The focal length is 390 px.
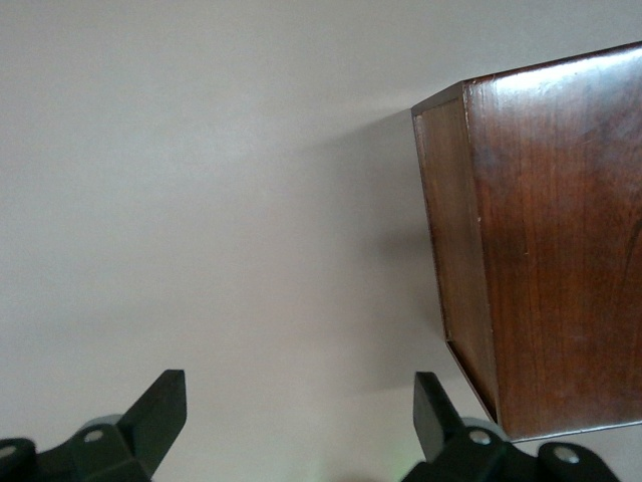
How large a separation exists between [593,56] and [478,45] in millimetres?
220

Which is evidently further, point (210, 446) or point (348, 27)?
point (210, 446)

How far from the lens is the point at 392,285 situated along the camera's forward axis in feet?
1.873

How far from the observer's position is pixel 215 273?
57.6 centimetres

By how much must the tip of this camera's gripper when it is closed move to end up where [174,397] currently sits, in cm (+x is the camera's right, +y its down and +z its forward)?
(-4.4, -0.8, -2.5)

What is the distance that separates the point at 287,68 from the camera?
1.659ft

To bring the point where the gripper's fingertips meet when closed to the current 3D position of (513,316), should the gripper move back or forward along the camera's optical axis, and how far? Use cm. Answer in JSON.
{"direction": "forward", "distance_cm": 18.6}

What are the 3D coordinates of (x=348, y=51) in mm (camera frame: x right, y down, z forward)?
(31, -249, 498)

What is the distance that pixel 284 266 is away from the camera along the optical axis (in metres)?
0.570

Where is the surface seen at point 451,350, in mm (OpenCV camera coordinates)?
(186, 153, 564)

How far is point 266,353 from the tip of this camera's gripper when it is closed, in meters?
0.459

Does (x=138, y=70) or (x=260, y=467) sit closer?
(x=138, y=70)

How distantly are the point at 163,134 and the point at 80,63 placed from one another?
0.137 m

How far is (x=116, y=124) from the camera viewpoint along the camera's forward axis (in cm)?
52.9

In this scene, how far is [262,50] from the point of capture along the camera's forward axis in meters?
0.501

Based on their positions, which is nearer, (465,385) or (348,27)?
(348,27)

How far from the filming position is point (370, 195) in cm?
54.1

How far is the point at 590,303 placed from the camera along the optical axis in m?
0.346

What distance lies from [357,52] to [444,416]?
48.5cm

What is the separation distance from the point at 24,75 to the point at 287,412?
0.613 metres

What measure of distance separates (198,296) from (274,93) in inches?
12.30

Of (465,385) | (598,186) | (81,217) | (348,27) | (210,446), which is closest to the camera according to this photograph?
(598,186)

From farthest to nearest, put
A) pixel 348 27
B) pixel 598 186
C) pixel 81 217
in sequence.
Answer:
pixel 81 217
pixel 348 27
pixel 598 186

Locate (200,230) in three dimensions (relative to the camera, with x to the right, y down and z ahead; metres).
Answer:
(-0.179, -0.021, 0.561)

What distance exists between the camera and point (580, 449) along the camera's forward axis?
0.097 metres

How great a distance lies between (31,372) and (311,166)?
55.9cm

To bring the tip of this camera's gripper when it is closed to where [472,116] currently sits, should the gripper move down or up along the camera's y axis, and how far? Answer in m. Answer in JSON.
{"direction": "up", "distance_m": 0.166}
